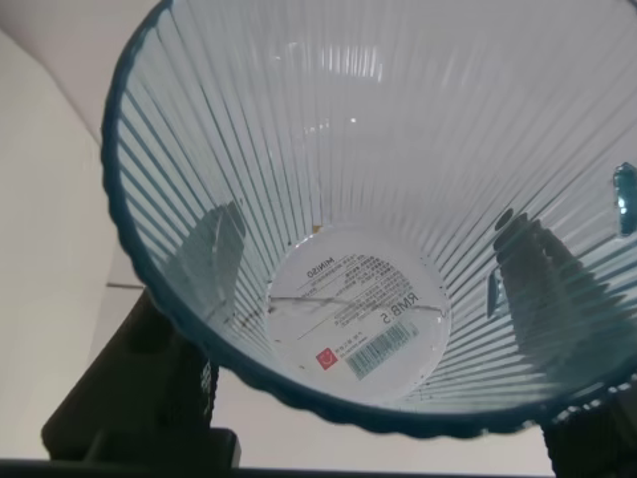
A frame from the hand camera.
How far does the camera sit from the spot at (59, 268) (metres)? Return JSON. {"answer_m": 0.460}
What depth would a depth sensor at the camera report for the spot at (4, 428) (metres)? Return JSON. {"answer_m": 0.390}
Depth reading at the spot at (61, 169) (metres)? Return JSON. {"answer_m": 0.448}
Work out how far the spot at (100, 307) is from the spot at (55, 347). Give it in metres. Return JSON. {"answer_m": 0.106}
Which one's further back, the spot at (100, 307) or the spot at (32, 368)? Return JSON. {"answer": "spot at (100, 307)"}
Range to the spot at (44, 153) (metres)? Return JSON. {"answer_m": 0.415}
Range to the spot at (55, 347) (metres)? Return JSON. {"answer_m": 0.469}
